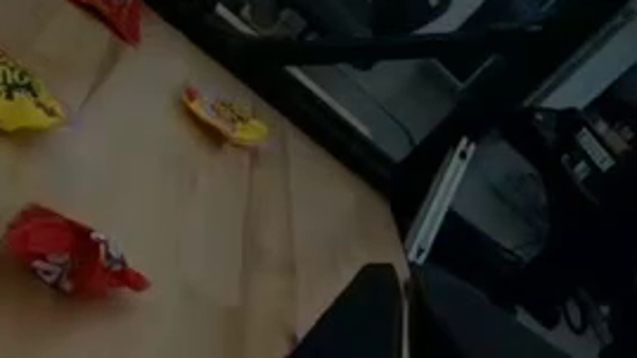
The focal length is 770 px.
Side to side, the width of the red candy packet at <67, 254> is about 0.030 metres.
From the viewpoint of this photo, the red candy packet at <67, 254> is 0.345 metres away.
Lengthwise, the red candy packet at <67, 254> comes in at around 0.070 metres.
